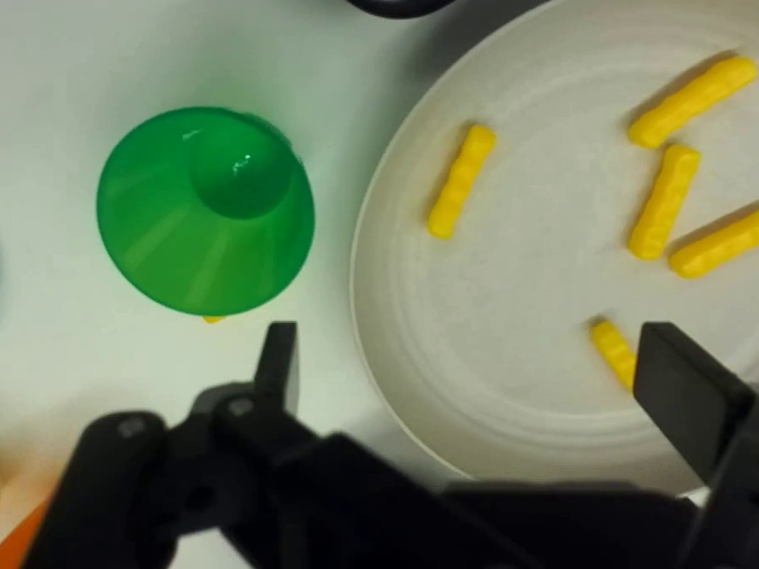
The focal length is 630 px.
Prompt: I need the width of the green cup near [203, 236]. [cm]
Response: 9.4 cm

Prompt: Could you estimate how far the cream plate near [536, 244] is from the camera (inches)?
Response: 11.9 in

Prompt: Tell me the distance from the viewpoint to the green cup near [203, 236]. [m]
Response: 0.282 m

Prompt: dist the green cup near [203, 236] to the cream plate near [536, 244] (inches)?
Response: 6.2 in

